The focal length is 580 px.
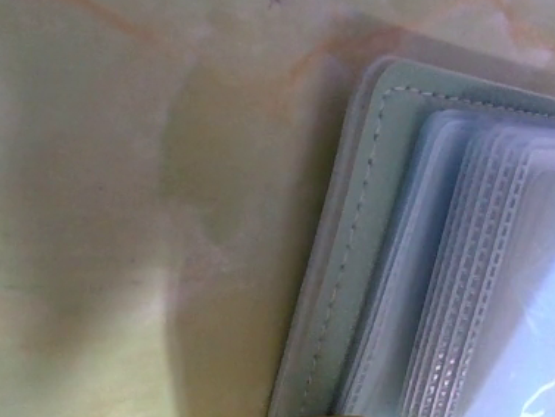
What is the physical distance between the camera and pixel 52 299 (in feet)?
0.204

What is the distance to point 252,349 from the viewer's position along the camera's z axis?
0.266 ft

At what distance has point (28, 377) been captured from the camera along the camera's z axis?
0.208 ft

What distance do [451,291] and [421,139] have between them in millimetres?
23

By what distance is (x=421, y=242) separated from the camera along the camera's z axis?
85 millimetres

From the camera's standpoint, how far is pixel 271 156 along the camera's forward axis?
7.3 cm

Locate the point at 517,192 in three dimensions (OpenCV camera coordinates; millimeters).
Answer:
(34, -2, 79)

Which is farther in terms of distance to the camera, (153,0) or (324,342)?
(324,342)

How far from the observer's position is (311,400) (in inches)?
3.41

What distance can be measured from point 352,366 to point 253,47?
4.8 centimetres

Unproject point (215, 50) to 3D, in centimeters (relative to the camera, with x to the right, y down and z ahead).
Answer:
(-0.7, -1.7, 6.4)

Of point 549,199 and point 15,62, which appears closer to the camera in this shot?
point 15,62

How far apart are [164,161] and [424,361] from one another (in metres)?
0.051

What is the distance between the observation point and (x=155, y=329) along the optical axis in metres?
0.071

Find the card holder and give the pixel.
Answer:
(364, 248)

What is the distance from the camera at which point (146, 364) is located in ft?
0.234

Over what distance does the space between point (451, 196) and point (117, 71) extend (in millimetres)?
50
